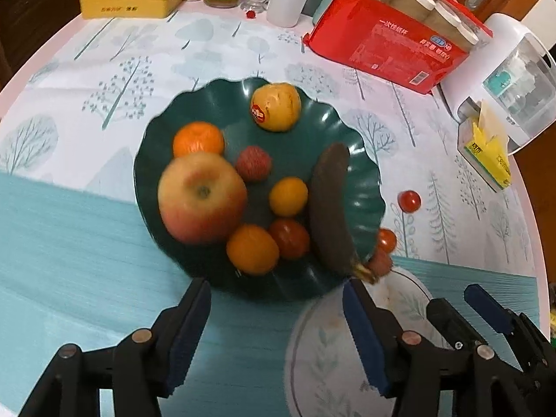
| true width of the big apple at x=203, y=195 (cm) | 6.4 |
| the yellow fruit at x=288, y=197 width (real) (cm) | 3.3 |
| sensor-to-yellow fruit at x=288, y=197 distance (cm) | 22.4 |
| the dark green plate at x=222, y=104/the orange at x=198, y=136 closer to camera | orange |
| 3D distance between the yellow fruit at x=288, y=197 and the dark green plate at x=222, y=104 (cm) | 13.4 |
